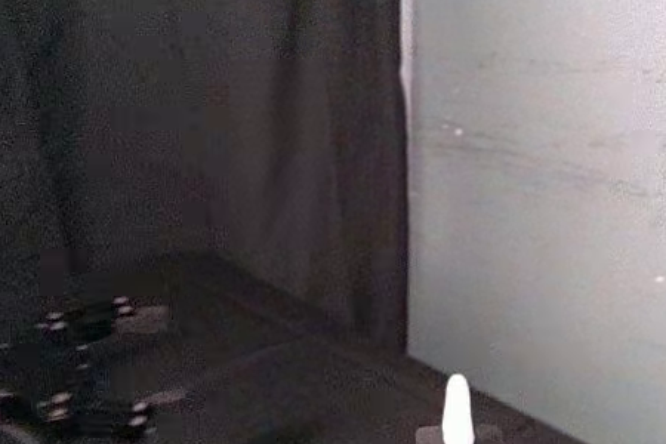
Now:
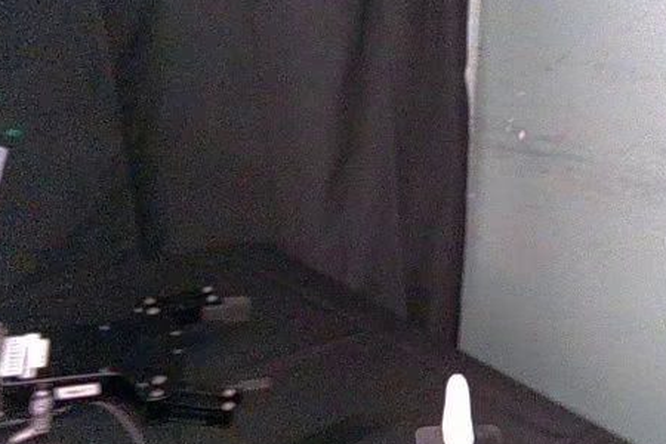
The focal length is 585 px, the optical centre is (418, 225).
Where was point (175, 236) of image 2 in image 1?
[103, 248]
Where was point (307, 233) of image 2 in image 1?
[245, 239]
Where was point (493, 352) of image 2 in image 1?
[441, 352]
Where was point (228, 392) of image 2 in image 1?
[138, 406]
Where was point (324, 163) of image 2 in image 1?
[260, 167]
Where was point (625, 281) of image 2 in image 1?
[564, 274]
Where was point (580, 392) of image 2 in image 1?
[528, 387]
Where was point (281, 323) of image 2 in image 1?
[214, 332]
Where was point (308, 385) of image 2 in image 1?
[238, 395]
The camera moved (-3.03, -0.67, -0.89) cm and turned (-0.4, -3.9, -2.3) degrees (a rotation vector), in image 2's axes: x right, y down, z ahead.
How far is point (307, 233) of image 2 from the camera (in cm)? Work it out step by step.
Match in image 1: (245, 239)
Lens distortion: small
With the camera's turn undone = (245, 239) rotated by (0.4, 3.9, 2.3) degrees = (287, 229)
Disparity in x = 287 - 307 = -20 px
Pixels from centre = 287 - 418 = -131 px
Depth = (focal length · move right - pixels from centre · move ahead) / disparity = (585 · (-3.03) - (-131) · (-0.89)) / (-20) = (-1772.55 - 116.59) / (-20) = -1889.14 / (-20) = 94.5 cm
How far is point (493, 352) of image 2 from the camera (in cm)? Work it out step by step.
Match in image 1: (441, 352)
Lens distortion: small
With the camera's turn undone = (441, 352) rotated by (0.4, 3.9, 2.3) degrees = (476, 350)
Disparity in x = 476 - 493 = -17 px
Pixels from centre = 476 - 418 = 58 px
Depth = (focal length · move right - pixels from centre · move ahead) / disparity = (585 · (-3.03) - 58 · (-0.89)) / (-17) = (-1772.55 - (-51.62)) / (-17) = -1720.93 / (-17) = 101.2 cm
